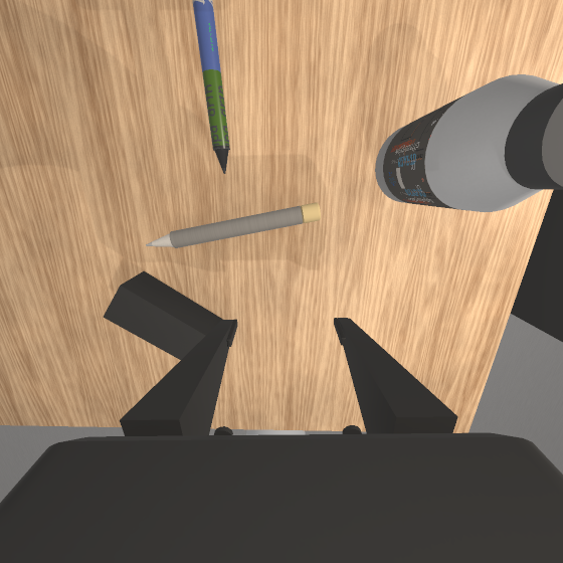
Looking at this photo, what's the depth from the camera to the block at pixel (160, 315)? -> About 178 mm.
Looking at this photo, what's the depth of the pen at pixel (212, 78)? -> About 150 mm.
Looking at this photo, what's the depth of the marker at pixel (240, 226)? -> About 177 mm.
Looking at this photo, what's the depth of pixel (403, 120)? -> About 166 mm.
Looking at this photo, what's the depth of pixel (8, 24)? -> About 151 mm.
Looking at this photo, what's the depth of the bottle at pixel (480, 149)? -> About 91 mm.
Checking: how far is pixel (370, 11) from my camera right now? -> About 148 mm.
